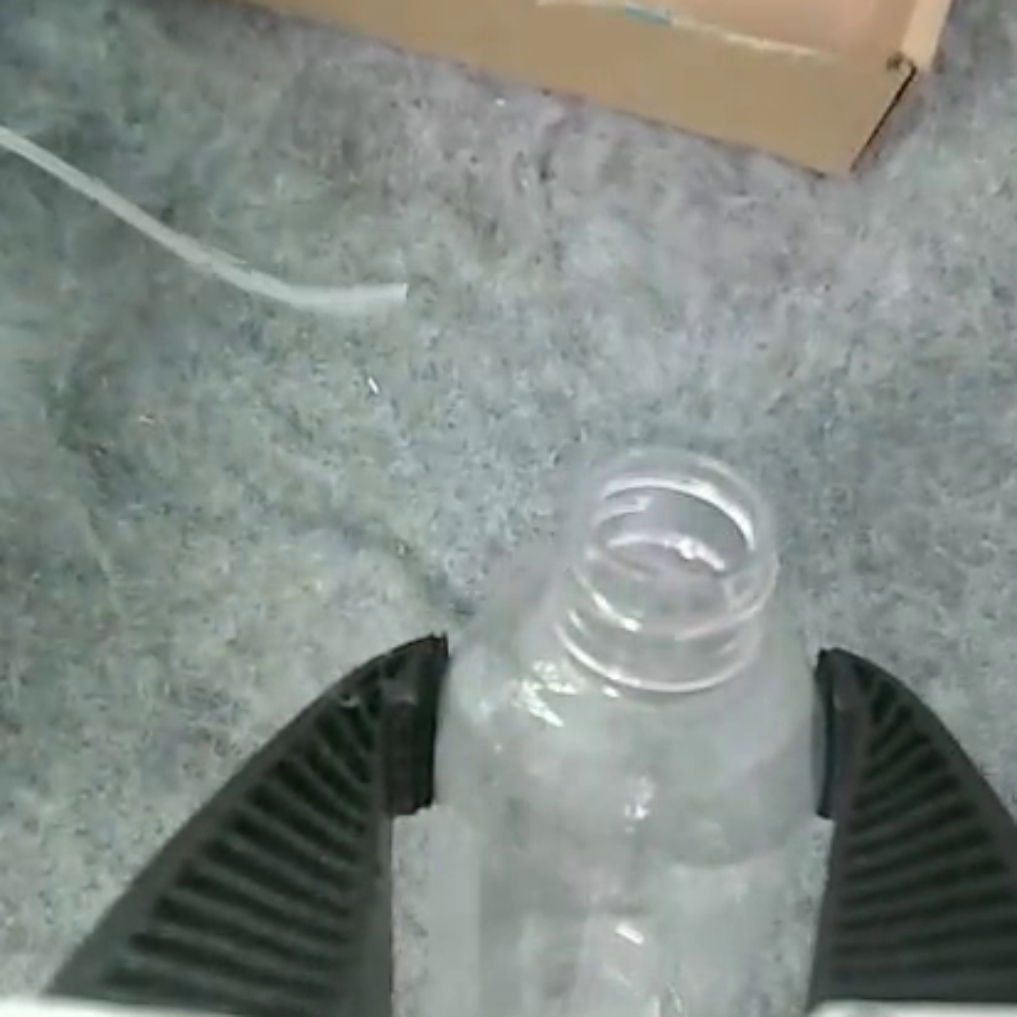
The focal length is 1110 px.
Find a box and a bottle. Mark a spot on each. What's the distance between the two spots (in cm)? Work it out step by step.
Box: at (767, 70), depth ≈ 17.4 cm
Bottle: at (624, 744), depth ≈ 12.7 cm
Offset in the image plane ≈ 9.8 cm
Depth offset = 17.4 − 12.7 = 4.7 cm
Straight-line distance = √(offset in the image plane² + depth offset²) = √(9.8² + 4.7²) = 10.9 cm
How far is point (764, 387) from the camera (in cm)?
20.9
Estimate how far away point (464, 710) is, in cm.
12.6
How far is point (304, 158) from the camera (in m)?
0.213
